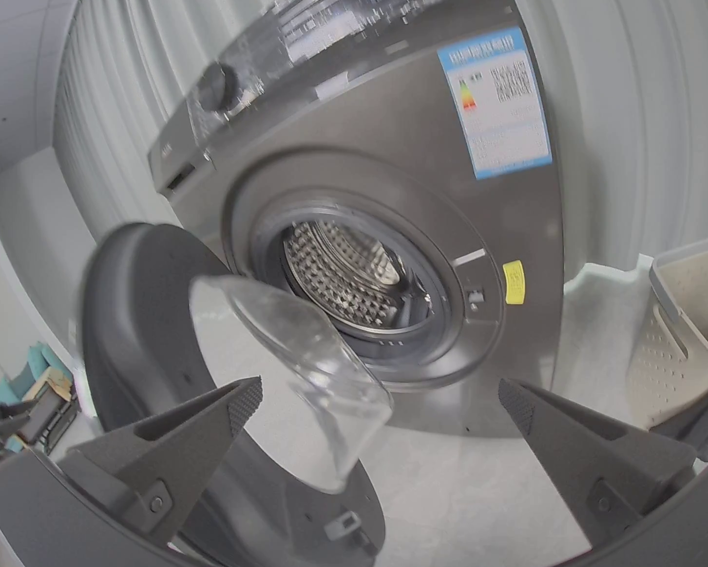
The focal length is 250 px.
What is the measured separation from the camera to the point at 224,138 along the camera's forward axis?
0.268 meters

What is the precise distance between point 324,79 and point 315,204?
0.450ft

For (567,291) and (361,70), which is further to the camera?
(567,291)

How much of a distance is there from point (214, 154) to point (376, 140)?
23.1 cm

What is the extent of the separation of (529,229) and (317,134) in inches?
8.81

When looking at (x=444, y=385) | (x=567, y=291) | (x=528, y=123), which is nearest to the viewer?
(x=528, y=123)

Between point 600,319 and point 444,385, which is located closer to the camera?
point 444,385

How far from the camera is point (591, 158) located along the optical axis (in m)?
0.502

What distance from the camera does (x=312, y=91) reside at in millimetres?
195

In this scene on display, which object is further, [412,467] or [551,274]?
[412,467]

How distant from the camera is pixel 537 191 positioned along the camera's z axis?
0.174 meters

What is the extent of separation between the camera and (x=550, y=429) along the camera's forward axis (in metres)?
0.064

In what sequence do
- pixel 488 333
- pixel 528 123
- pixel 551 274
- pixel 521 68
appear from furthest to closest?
pixel 488 333
pixel 551 274
pixel 528 123
pixel 521 68

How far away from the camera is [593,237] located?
2.038 feet

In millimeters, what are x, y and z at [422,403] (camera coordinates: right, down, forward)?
(134, 244, 481)

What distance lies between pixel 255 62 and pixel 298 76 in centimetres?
6.0

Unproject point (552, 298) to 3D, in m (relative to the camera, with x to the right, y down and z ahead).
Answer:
(0.214, 0.022, 0.229)

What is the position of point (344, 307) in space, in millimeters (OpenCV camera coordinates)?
(-22, 55, 592)

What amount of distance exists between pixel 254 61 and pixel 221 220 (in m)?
0.250

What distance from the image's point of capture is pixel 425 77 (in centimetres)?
15.4

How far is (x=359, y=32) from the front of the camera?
14.4cm

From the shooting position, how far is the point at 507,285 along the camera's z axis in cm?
24.2

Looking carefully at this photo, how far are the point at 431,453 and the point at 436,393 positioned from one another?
0.251 metres
